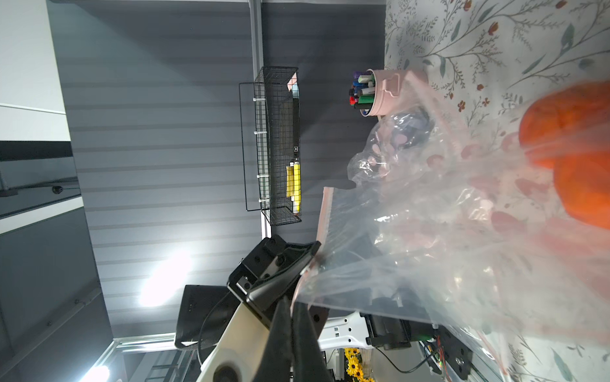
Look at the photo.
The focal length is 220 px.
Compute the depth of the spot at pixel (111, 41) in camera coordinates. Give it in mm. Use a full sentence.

The spot at pixel (111, 41) is at a depth of 576 mm.

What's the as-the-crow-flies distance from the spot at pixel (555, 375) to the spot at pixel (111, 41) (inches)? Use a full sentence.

The vector from the spot at pixel (555, 375) to the spot at pixel (111, 41) has a length of 42.2 in.

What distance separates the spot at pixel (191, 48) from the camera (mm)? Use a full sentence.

In camera coordinates, the spot at pixel (191, 48) has a depth of 603 mm.

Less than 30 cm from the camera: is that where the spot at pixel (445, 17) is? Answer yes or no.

no

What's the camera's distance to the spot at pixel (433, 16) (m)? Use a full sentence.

Seen from the camera, the spot at pixel (433, 16) lies at a depth of 0.442 m.

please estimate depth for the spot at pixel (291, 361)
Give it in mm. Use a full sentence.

The range from the camera to the spot at pixel (291, 361) is 65 mm.

